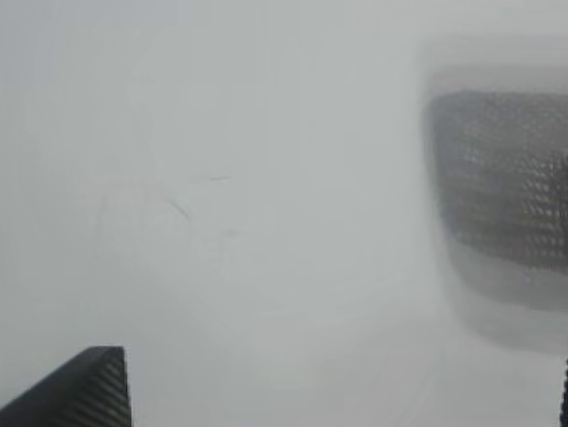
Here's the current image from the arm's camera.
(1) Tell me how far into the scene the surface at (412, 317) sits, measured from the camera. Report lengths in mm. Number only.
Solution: 399
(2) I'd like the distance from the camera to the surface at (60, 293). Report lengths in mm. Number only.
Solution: 408
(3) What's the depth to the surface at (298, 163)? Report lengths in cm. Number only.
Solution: 47.2
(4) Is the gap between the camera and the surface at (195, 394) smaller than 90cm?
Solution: yes
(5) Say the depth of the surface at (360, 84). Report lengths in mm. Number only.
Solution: 522
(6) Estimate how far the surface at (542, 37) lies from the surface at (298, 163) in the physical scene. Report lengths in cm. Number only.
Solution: 23.8
